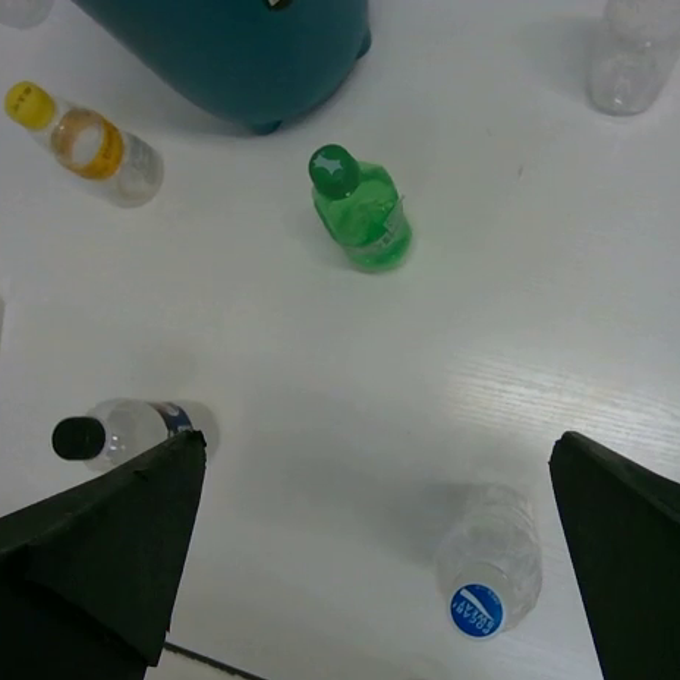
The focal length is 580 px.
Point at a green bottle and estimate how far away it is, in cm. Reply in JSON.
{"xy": [358, 204], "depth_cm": 39.9}
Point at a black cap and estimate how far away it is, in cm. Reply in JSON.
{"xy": [78, 440], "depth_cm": 38.7}
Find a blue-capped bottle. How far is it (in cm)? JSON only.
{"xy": [488, 563], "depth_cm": 29.0}
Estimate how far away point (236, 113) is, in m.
0.506
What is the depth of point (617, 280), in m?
0.472
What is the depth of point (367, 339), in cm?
51.0
